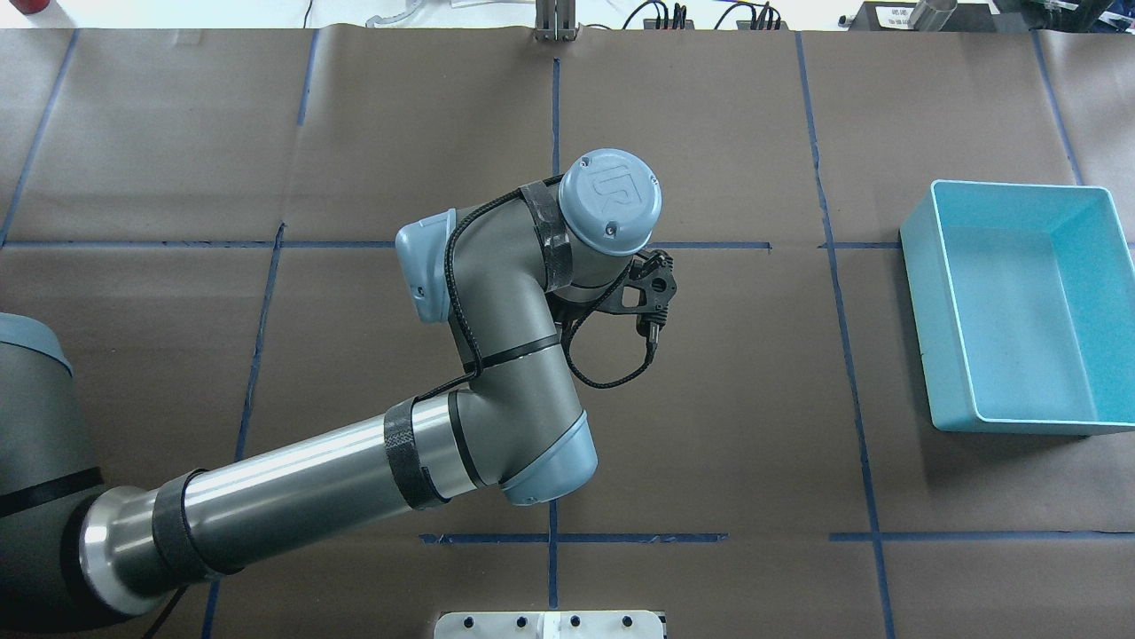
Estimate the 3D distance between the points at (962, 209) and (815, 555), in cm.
51.6
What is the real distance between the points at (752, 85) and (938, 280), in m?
0.425
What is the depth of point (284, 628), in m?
0.715
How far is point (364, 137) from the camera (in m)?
0.963
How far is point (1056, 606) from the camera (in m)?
0.737
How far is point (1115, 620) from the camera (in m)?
0.734
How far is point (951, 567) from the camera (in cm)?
75.2
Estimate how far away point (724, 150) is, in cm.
96.3
